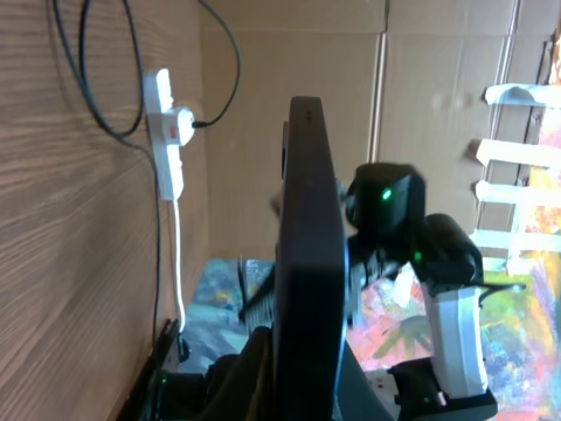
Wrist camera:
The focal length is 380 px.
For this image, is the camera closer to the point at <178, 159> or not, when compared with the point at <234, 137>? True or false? true
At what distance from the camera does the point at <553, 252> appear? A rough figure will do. 1147 mm
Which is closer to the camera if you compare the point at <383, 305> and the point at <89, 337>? the point at <89, 337>
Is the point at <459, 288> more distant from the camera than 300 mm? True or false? true
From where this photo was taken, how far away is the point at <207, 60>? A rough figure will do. 953 mm
